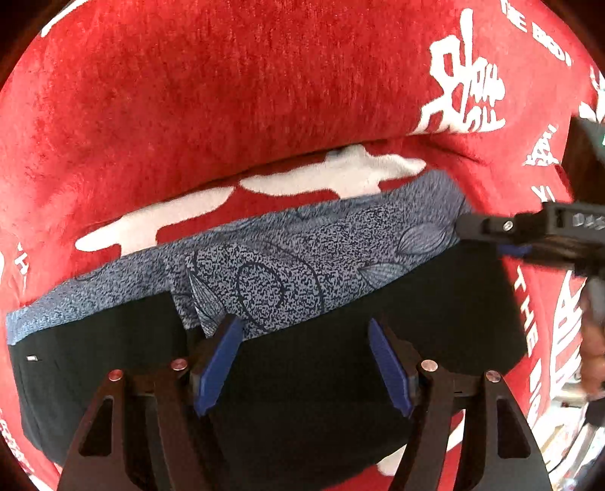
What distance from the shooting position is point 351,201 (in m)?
0.156

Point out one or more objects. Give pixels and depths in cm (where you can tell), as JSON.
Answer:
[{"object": "blue-grey patterned band", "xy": [302, 264]}, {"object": "pants", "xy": [321, 362], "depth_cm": 11.8}, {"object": "red blanket", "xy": [226, 94], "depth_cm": 11.5}]

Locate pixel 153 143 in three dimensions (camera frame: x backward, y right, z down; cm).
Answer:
(-12.7, -10.8, -8.1)

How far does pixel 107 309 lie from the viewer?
0.378ft

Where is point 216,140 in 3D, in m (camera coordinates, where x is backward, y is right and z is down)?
(-0.141, -0.062, -0.082)

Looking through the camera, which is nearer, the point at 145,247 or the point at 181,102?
the point at 181,102

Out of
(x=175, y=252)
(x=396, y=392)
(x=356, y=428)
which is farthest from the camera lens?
(x=175, y=252)

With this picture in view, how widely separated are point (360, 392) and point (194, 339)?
3.86 inches

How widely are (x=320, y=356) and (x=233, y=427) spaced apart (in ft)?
0.213

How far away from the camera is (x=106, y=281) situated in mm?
116

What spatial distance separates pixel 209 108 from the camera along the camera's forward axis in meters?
0.120

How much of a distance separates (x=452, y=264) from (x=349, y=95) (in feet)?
0.470

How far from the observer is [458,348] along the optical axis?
0.123 meters

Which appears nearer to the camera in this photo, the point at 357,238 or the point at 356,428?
the point at 356,428

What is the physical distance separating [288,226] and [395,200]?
0.078 m

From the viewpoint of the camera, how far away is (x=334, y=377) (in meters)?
0.115

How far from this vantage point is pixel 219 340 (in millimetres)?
89

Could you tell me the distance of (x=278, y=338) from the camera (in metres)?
0.121
